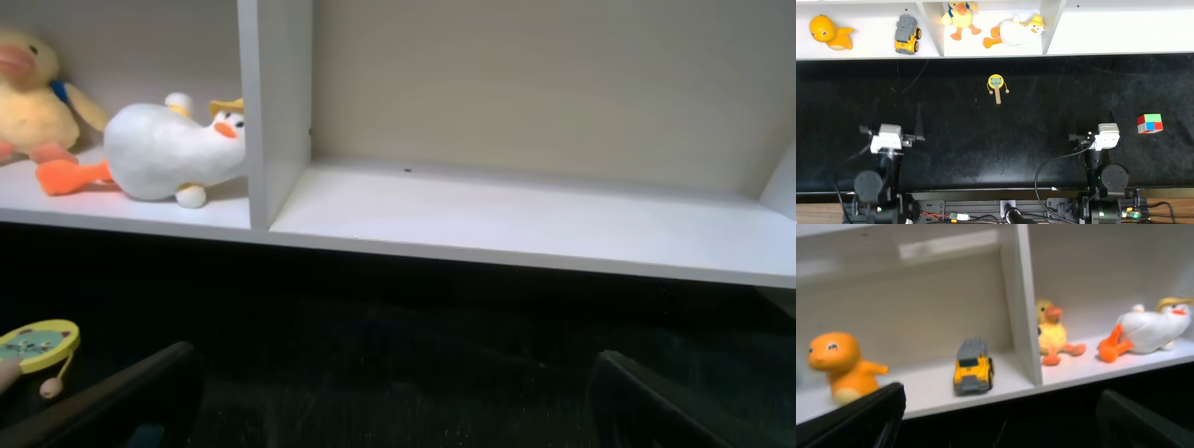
[request] Relative to the TCP, is the rattle located at column 36, row 345 off to the right?
[reply] no
[request] How far is the rattle located at column 36, row 345 in front of your fingers, counting only the gripper's forward direction? Reply in plain English.
[reply] The fingertips would draw even with the rattle located at column 36, row 345 after a forward move of 5.2 inches.
